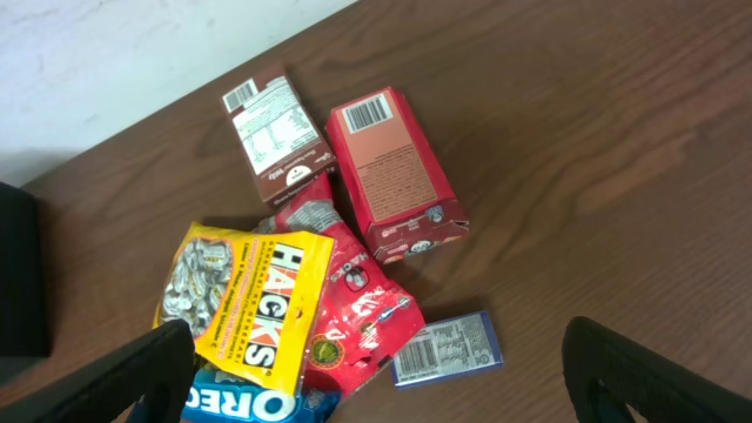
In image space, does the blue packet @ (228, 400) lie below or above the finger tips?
Below.

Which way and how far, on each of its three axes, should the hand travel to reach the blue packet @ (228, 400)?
Left 10.2 centimeters, then down 16.1 centimeters, then forward 11.4 centimeters.

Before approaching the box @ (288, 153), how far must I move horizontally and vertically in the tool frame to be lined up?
Left 8.0 centimeters, then down 2.9 centimeters.

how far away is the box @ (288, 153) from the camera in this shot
35.6 centimeters.

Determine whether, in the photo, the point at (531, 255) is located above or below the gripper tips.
Above.

